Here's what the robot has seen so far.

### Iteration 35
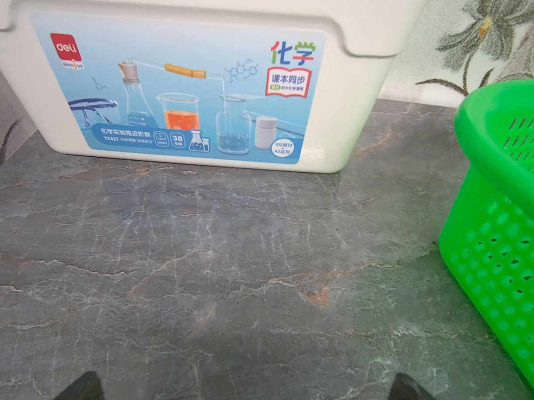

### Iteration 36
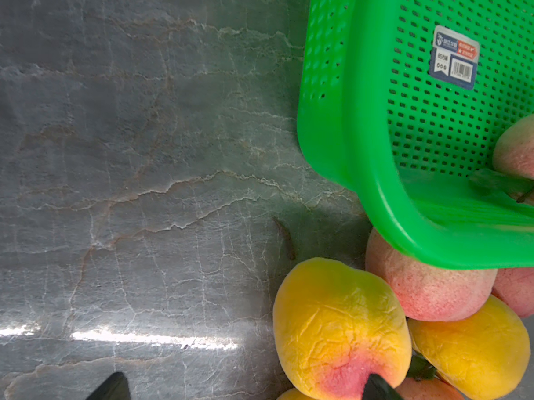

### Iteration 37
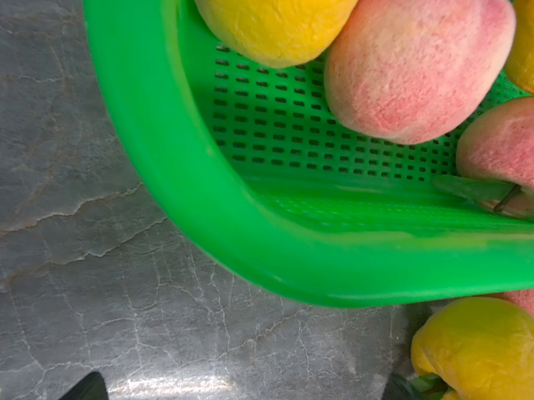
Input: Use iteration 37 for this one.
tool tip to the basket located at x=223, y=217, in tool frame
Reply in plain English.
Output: 3 millimeters left, 61 millimeters up and 7 millimeters back in the hand's frame.
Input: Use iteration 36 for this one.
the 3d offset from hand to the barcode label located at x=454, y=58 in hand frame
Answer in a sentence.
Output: Move 170 millimeters right, 92 millimeters up and 200 millimeters forward.
